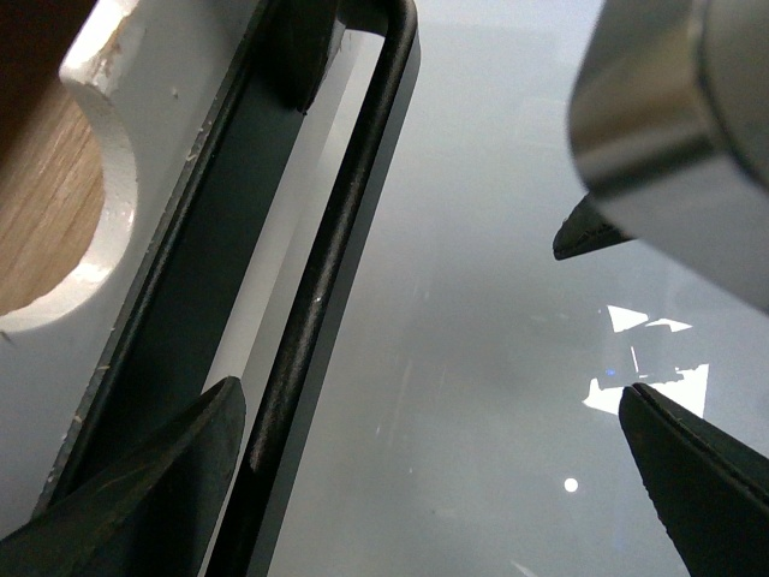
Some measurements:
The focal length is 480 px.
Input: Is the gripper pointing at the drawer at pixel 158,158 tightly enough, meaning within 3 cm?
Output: no
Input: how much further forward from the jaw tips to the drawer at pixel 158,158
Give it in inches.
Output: 0.5
